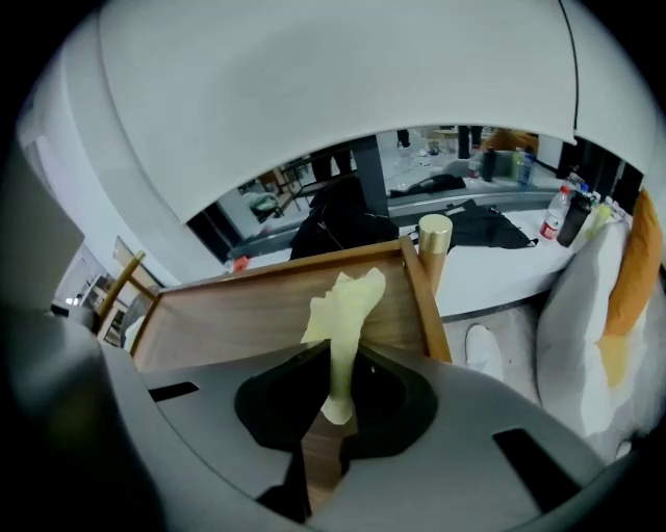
Can you tell if the spot at pixel (260, 288) is more than 0.07 meters away from the camera?
yes

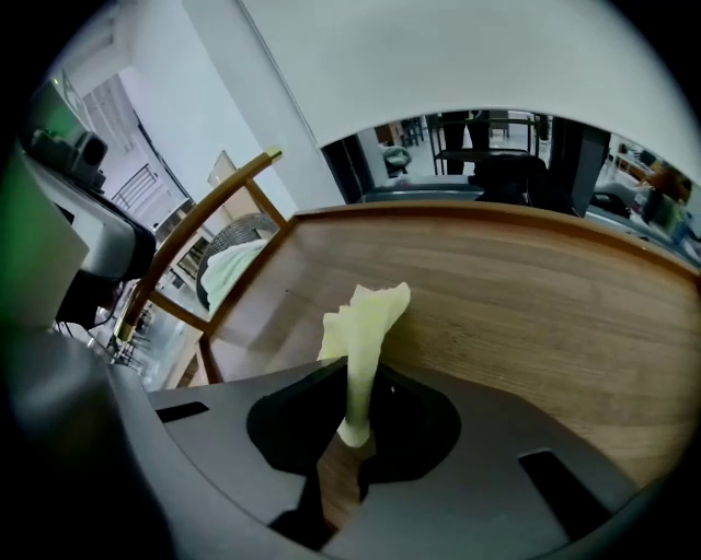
Can you tell if the crumpled pale-yellow cloth seen at (367, 318) is more than 0.24 meters away from the camera?
no

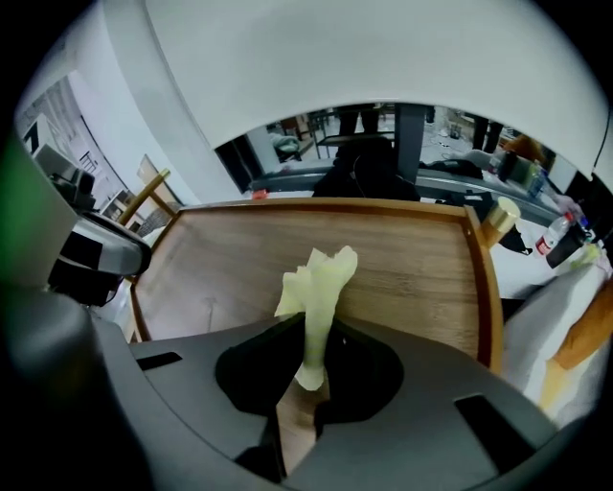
Can you tell if the shelf seen at (402, 268) is more than 0.053 meters away from the camera?
yes

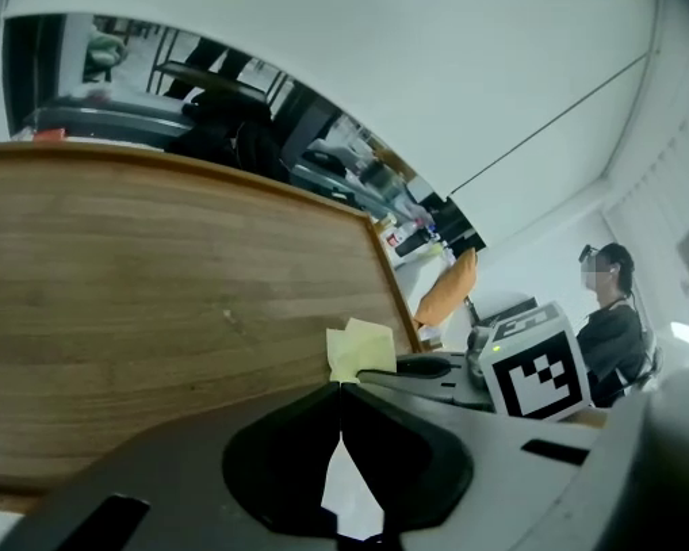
Can you tell if the cloth seen at (363, 349) is more than 0.4 meters away from the camera?
no

